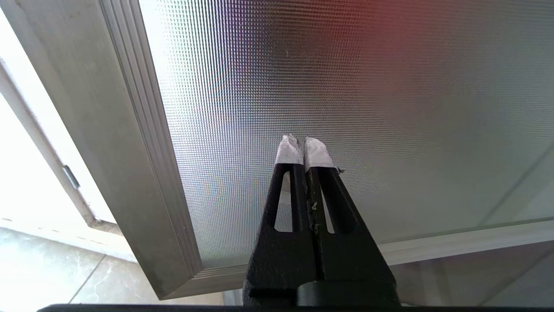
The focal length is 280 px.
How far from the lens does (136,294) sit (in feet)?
3.518

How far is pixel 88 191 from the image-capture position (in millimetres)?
971

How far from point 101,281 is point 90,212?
283 millimetres

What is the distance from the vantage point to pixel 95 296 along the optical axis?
1052 mm

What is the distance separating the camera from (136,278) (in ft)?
3.650

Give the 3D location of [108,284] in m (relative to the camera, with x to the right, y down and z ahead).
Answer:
(-0.665, 0.502, 1.092)

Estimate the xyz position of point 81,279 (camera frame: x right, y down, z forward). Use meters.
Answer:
(-0.777, 0.487, 1.095)

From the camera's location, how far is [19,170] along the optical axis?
0.930 metres

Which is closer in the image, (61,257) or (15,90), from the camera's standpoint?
(15,90)

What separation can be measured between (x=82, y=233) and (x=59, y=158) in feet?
1.322

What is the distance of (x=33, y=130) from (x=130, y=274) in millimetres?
651

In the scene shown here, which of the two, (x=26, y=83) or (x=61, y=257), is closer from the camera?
(x=26, y=83)

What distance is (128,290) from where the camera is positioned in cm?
107.8

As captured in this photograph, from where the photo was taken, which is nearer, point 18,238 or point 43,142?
point 43,142

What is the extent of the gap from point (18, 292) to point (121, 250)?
38.3 centimetres

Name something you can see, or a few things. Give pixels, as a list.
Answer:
- door (346, 86)

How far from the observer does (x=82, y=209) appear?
3.362 ft

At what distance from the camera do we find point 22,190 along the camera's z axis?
100.9 cm
